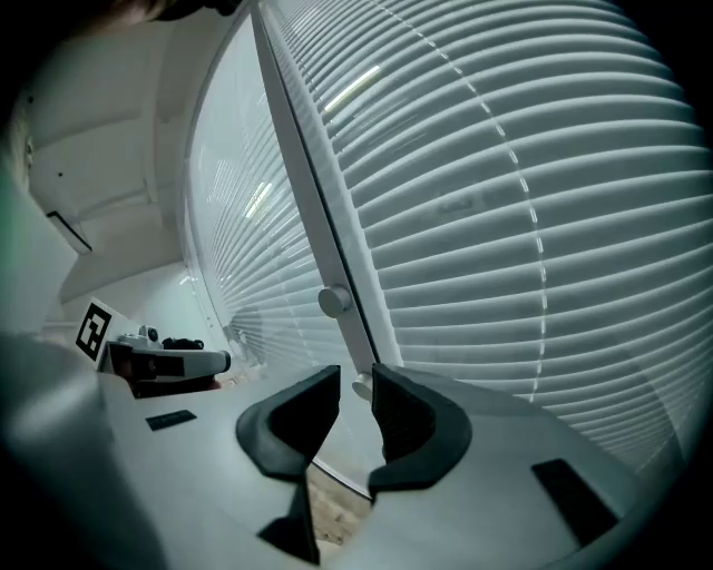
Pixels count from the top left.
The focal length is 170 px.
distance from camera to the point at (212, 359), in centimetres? About 13.7 cm.
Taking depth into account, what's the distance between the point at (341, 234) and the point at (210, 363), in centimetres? About 19.5 cm.
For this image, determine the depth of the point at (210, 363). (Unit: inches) About 5.3 in.
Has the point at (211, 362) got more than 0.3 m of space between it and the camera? No.
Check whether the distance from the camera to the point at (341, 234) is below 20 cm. Yes.
